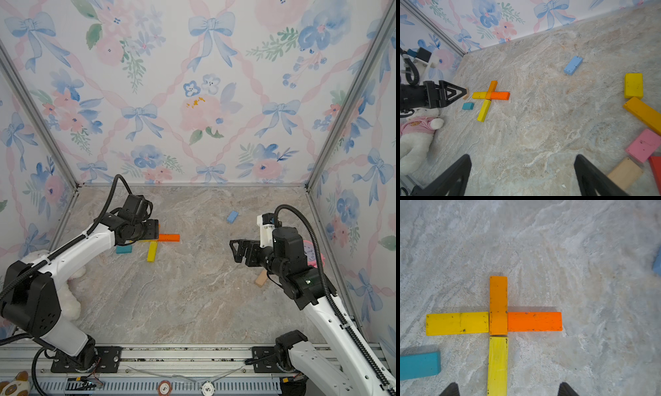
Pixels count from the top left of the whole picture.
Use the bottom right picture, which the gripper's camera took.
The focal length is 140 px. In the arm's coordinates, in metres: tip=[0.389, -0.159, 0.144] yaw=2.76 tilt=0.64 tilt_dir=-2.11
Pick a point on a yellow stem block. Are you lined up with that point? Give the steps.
Yellow stem block: at (497, 369)
Where the gripper would land if it went straight down: (500, 357)
Offset right in the picture ≈ -0.005 m
Offset up in the picture ≈ -0.016 m
Picture right, in the arm's axes = (cos(yaw), sin(yaw)) = (cos(2.76), sin(2.76)) = (-0.928, 0.372)
Picture up, in the arm's axes = (-sin(yaw), cos(yaw)) = (-0.372, -0.928)
Move = offset right × picture right + offset up × picture up = -0.005 × (-0.928, 0.372) + (-0.016) × (-0.372, -0.928) = (0.011, 0.013) m
Goal = tip + move = (0.389, -0.159) + (0.011, 0.013) = (0.400, -0.146) m
Length of the move = √(0.011² + 0.013²) = 0.017 m
Lined up (within 0.02 m)? 0.017 < 0.02, so yes
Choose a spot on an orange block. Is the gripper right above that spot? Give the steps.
Orange block: at (535, 321)
Where the gripper would land if it went straight down: (500, 357)
Offset right in the picture ≈ 0.053 m
Offset up in the picture ≈ 0.049 m
Picture right, in the arm's axes = (cos(yaw), sin(yaw)) = (cos(2.76), sin(2.76)) = (-0.928, 0.372)
Picture up, in the arm's axes = (-sin(yaw), cos(yaw)) = (-0.372, -0.928)
Move = offset right × picture right + offset up × picture up = 0.053 × (-0.928, 0.372) + 0.049 × (-0.372, -0.928) = (-0.067, -0.026) m
Goal = tip + move = (0.389, -0.159) + (-0.067, -0.026) = (0.322, -0.185) m
Length of the move = √((-0.067)² + (-0.026)²) = 0.072 m
Lined up (within 0.02 m)? 0.072 ≥ 0.02, so no
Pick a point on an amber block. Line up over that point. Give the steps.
Amber block: at (498, 305)
Where the gripper would land if it went straight down: (500, 357)
Offset right in the picture ≈ -0.005 m
Offset up in the picture ≈ 0.072 m
Picture right, in the arm's axes = (cos(yaw), sin(yaw)) = (cos(2.76), sin(2.76)) = (-0.928, 0.372)
Picture up, in the arm's axes = (-sin(yaw), cos(yaw)) = (-0.372, -0.928)
Move = offset right × picture right + offset up × picture up = -0.005 × (-0.928, 0.372) + 0.072 × (-0.372, -0.928) = (-0.022, -0.069) m
Goal = tip + move = (0.389, -0.159) + (-0.022, -0.069) = (0.367, -0.228) m
Length of the move = √((-0.022)² + (-0.069)²) = 0.072 m
Lined up before moving (within 0.02 m)? 0.072 ≥ 0.02, so no
